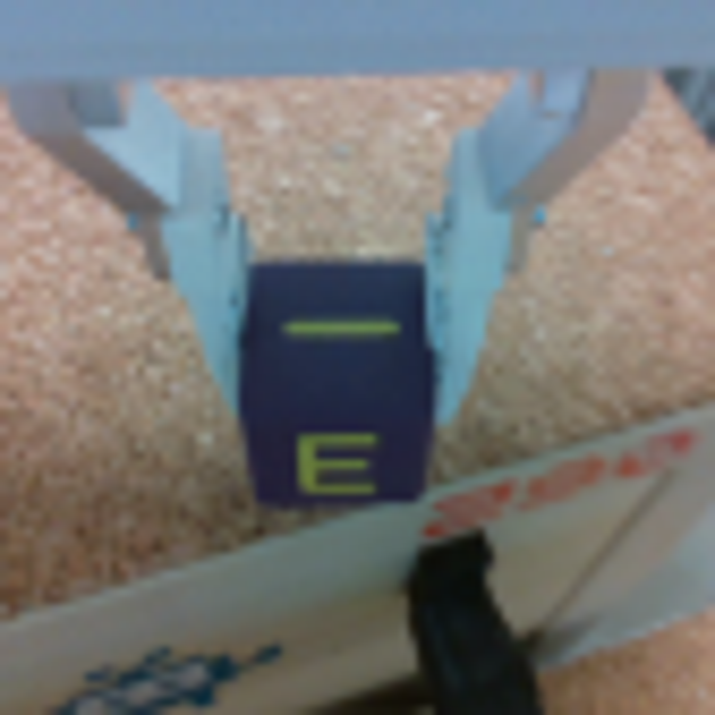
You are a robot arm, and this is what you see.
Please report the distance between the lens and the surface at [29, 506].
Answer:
About 20.4 cm from the camera.
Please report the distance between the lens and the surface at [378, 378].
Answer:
About 17.9 cm from the camera.
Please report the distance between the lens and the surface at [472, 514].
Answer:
About 24.0 cm from the camera.
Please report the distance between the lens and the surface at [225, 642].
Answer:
About 26.4 cm from the camera.
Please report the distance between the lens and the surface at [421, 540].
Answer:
About 24.5 cm from the camera.
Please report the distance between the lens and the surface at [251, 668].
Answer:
About 30.2 cm from the camera.
